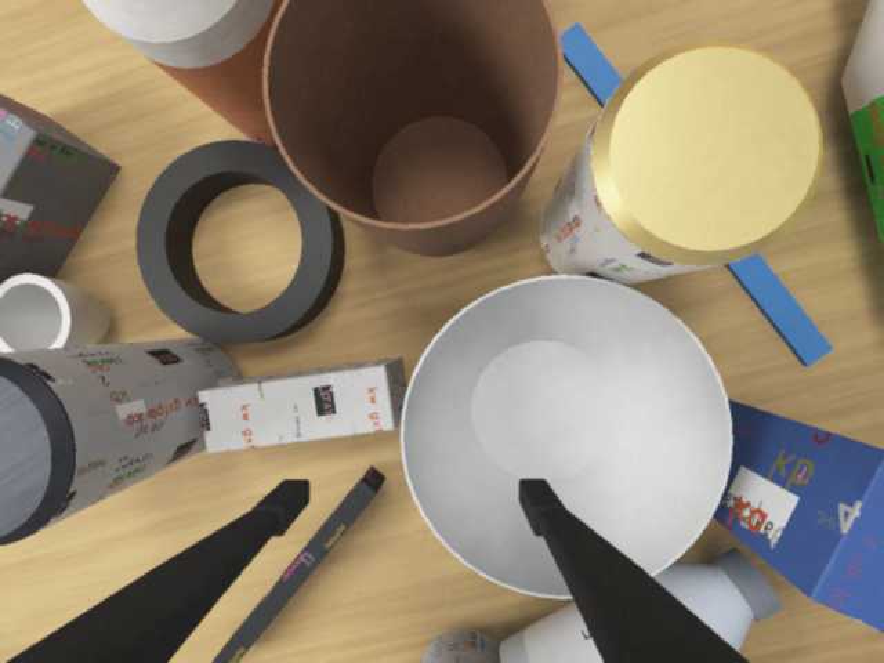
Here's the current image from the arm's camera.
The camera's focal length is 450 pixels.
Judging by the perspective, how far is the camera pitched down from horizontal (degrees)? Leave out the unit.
86

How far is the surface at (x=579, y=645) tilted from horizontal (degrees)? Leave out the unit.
57

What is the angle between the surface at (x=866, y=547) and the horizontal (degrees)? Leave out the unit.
0

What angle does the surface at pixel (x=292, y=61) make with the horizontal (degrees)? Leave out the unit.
90

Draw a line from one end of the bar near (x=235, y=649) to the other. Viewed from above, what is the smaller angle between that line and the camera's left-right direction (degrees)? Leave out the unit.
51

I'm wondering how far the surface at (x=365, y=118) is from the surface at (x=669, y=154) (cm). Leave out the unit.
15.0

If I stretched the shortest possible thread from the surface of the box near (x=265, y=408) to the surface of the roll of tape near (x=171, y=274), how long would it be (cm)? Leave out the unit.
2.0

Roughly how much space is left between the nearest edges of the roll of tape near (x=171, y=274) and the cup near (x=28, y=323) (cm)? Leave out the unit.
3.5

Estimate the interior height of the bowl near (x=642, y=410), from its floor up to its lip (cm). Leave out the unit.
5.7

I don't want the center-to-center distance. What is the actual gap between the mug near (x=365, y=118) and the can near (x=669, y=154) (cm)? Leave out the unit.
1.2

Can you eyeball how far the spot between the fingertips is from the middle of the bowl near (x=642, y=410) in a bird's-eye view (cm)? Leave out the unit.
5.7

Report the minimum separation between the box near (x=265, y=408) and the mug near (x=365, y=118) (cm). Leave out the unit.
5.4

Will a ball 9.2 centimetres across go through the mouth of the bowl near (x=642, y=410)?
Yes.

